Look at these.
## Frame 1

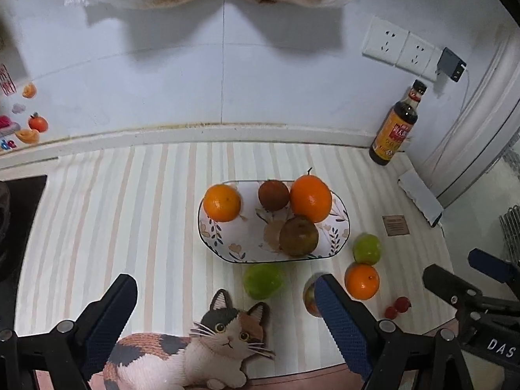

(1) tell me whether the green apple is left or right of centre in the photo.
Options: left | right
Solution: right
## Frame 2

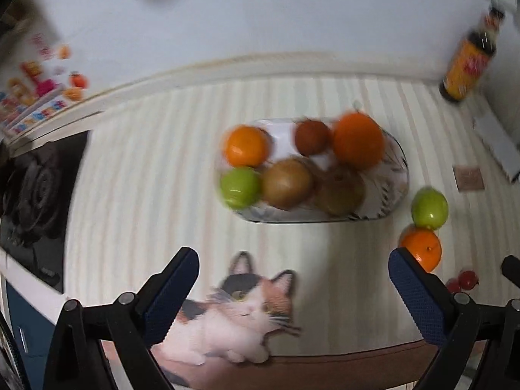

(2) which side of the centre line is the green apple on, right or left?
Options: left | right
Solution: right
